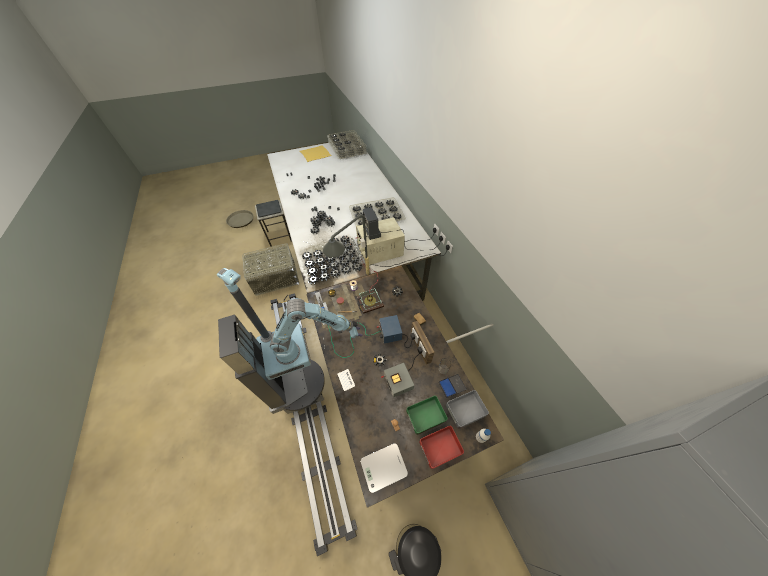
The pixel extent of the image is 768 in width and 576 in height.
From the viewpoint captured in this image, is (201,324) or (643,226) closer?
(643,226)

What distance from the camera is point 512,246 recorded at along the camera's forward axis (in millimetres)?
1726

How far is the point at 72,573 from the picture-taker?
184.2 cm

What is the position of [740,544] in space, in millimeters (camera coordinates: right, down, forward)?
(815, 586, 648)

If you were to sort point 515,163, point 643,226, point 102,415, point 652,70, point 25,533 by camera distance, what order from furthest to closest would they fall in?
point 102,415 > point 25,533 > point 515,163 > point 643,226 > point 652,70

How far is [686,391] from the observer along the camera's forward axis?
1.071 meters

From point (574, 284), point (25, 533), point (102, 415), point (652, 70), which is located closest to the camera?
point (652, 70)

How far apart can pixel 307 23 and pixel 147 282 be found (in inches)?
167.21

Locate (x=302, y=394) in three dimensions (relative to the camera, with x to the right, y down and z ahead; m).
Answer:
(-0.654, 0.854, 2.275)

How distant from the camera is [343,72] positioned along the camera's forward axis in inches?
149.18

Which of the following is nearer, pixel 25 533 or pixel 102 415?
pixel 25 533

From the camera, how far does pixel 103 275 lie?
3.175m

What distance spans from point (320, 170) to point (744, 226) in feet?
11.200

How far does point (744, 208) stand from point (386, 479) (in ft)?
5.693

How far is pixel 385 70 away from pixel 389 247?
168.6 cm

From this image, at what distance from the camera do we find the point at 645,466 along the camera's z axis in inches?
32.08

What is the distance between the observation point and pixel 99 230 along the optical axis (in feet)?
10.954

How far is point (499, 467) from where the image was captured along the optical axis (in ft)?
7.164

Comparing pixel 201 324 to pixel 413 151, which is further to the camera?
pixel 201 324

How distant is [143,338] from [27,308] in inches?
32.50

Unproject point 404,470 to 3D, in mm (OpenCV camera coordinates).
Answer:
(110, 978, 1520)

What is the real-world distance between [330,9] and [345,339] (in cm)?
414.1

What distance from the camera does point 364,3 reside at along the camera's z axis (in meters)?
2.614
